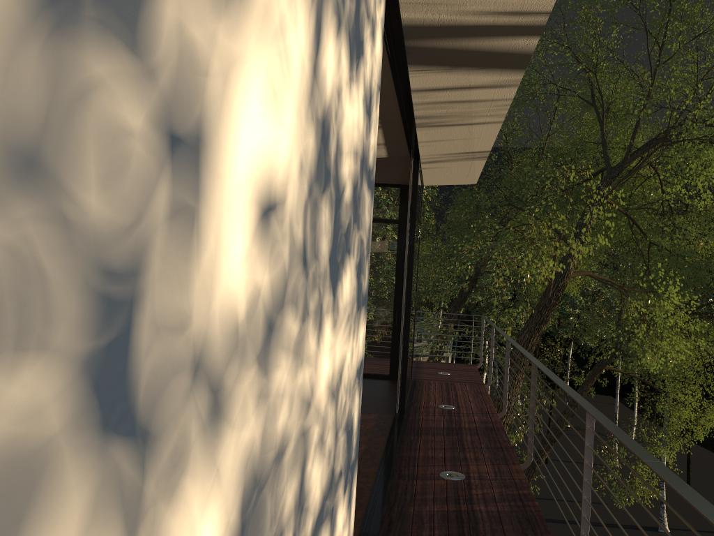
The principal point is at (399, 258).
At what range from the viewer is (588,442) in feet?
9.52

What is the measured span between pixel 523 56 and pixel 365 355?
509 centimetres

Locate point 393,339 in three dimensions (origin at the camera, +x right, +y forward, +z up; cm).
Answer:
(-8, 782, -102)

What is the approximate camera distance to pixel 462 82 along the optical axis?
3.84 metres

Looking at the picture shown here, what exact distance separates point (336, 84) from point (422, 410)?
585 cm

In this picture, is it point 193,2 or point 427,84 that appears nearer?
point 193,2

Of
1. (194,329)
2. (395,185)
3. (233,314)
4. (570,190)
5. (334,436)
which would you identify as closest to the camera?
(194,329)

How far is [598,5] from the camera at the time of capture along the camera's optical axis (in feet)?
46.3

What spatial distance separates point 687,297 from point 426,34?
10.5 metres

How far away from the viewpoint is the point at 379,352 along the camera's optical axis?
25.7 ft

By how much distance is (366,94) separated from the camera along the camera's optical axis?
0.69 metres

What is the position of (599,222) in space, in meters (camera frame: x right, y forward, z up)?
(4.83, 14.95, 0.88)

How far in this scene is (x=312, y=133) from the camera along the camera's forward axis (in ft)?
1.38

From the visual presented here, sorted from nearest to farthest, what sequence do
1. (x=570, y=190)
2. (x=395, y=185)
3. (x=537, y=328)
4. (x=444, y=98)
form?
(x=444, y=98) → (x=395, y=185) → (x=537, y=328) → (x=570, y=190)

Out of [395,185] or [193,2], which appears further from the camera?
[395,185]

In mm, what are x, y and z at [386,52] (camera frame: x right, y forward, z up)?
(-68, 3175, 1061)

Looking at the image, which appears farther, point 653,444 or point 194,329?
point 653,444

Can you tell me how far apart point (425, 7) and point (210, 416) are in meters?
2.71

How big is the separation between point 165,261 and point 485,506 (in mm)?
3786

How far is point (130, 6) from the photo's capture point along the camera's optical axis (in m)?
0.17

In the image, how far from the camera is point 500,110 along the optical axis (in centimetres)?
465

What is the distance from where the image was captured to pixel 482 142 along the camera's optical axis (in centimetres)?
576

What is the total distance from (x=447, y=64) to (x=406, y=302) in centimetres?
297
